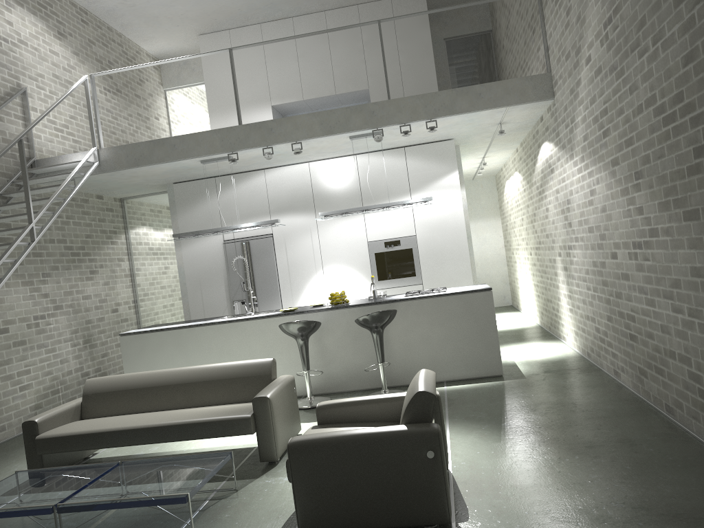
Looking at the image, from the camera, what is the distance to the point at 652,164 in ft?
13.8

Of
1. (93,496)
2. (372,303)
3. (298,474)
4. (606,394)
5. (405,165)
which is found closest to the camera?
(298,474)

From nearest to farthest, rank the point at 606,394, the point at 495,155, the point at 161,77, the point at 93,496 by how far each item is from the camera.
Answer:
1. the point at 93,496
2. the point at 606,394
3. the point at 495,155
4. the point at 161,77

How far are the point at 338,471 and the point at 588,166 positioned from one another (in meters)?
4.08

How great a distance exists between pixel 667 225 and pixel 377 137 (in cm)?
383

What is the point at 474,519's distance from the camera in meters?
3.27

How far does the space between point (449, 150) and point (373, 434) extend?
6025mm

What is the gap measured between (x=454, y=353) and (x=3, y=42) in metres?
6.69

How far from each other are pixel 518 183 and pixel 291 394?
22.4 feet

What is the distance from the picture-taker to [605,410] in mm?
4927

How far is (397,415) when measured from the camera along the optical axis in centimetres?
399

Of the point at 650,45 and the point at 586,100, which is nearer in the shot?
the point at 650,45

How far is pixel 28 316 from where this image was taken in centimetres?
739

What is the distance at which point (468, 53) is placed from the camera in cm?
1144

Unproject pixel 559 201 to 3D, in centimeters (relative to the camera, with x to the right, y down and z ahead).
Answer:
(252, -76, 741)

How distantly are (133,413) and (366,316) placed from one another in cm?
236

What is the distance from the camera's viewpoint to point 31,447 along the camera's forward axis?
4.91 m

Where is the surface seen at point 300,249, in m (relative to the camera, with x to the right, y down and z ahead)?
(-0.75, -0.21, 8.90)

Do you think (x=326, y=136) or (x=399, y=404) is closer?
(x=399, y=404)

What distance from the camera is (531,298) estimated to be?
35.8ft

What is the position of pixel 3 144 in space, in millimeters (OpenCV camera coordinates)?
(-4201, -1436, 7340)

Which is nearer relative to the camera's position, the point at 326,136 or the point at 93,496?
the point at 93,496

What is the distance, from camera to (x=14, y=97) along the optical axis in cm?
756
